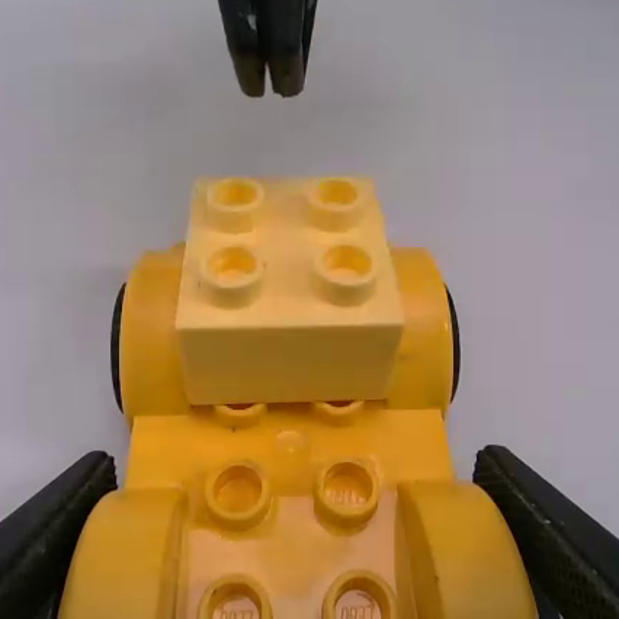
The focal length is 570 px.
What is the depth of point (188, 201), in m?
0.161
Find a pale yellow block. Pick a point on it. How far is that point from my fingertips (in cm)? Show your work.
Where the fingertips would meet: pixel (300, 481), depth ≈ 9.5 cm
Pale yellow block: pixel (292, 361), depth ≈ 8.5 cm
Ahead = object depth − fingertip depth = 8.5 − 9.5 = -1.0 cm
Right of the fingertips ≈ -0.1 cm
Down from the fingertips ≈ -2.2 cm
Total distance = √(ahead² + right² + down²) = √((-1.0)² + (-0.1)² + (-2.2)²) = 2.4 cm
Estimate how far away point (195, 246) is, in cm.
9.0
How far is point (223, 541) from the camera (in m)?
0.081
